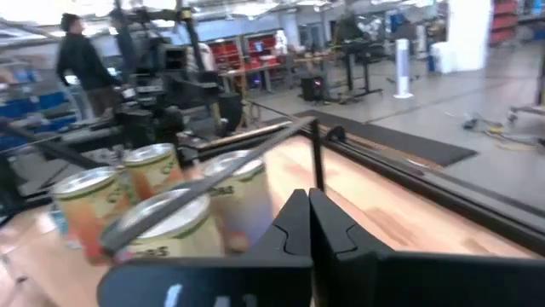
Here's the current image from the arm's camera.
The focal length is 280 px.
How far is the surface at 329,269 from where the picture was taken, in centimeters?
approx. 7.0 centimetres
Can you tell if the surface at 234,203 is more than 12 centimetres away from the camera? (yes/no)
yes
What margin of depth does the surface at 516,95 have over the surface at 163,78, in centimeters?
approx. 274.4 centimetres
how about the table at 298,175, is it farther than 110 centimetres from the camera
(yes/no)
no
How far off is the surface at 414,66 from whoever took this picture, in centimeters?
approx. 477.5 centimetres
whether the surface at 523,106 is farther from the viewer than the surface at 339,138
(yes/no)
yes
